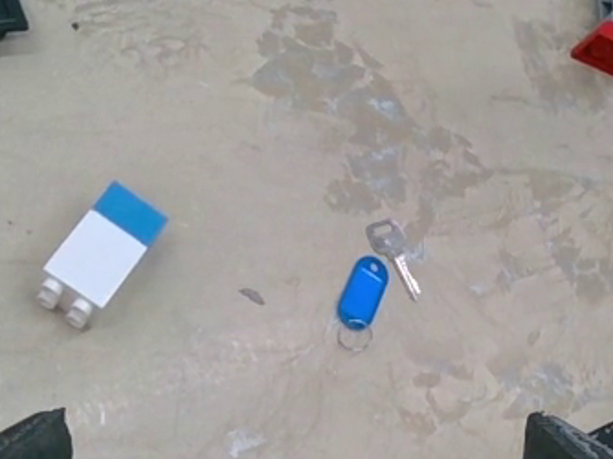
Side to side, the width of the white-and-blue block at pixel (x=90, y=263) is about 1.2 inches.
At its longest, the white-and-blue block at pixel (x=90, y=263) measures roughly 2.3 inches.
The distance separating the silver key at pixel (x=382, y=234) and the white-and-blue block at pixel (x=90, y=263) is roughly 7.3 inches.
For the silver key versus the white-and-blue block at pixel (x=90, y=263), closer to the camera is the white-and-blue block.
